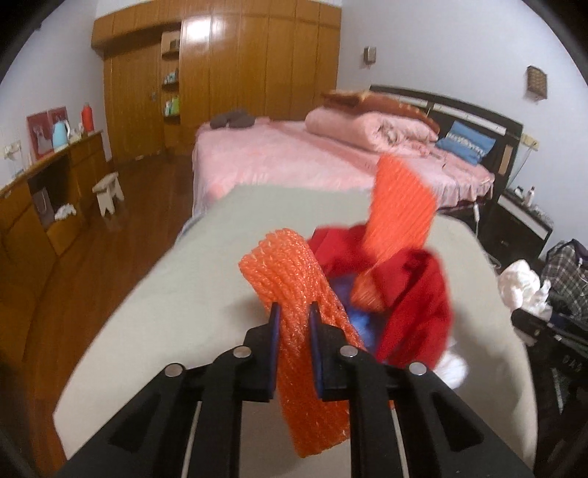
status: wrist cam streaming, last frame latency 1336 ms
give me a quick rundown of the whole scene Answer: It's a bedroom with wooden cupboards along the back and left, and a dark wood floor. In front is a pale surface with a pile of red, orange and blue bags or cloth, and black gripper fingers reach in from the bottom. Another black gripper is at the right edge, by a crumpled white item.
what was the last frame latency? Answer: The last frame latency was 1336 ms.
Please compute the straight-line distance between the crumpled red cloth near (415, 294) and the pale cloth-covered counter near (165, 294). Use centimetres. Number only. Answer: 26.3
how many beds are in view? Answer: There is one bed in view.
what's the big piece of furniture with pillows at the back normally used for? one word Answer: Sleeping
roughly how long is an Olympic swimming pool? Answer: 50 metres
